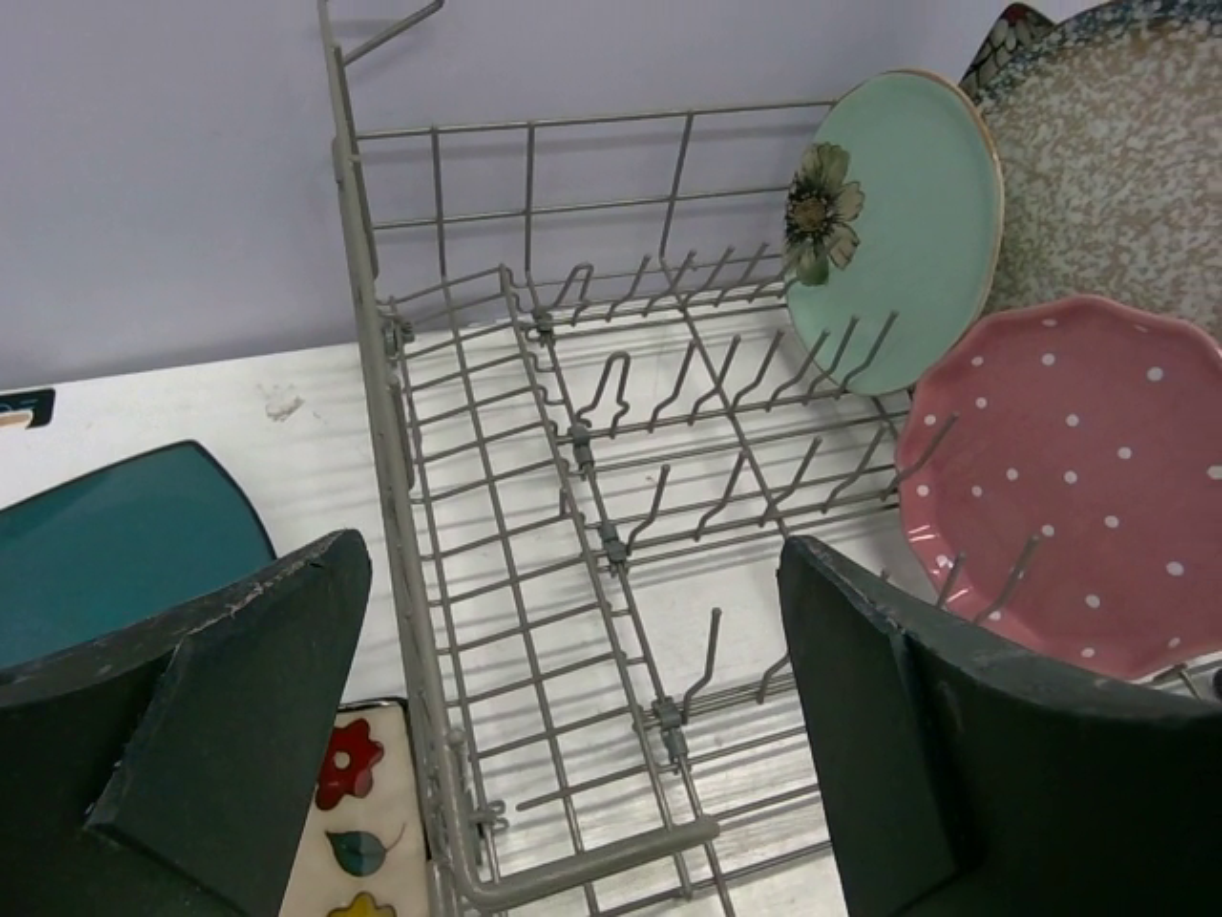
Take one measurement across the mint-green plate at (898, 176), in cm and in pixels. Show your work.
Actual size ≈ 19.1 cm
Edge pixels: (894, 71), (894, 390)
Apparent size = 390 − 71 = 319 px
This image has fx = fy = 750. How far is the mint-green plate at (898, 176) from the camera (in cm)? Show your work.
Depth = focal length × actual size ÷ apparent size = 750 × 19.1 ÷ 319 = 44.9 cm
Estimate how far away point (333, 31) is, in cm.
39.6
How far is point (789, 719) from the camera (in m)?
0.431
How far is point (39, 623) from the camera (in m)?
0.413
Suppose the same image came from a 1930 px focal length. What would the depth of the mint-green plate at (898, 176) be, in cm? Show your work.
Depth = focal length × actual size ÷ apparent size = 1930 × 19.1 ÷ 319 = 115.6 cm
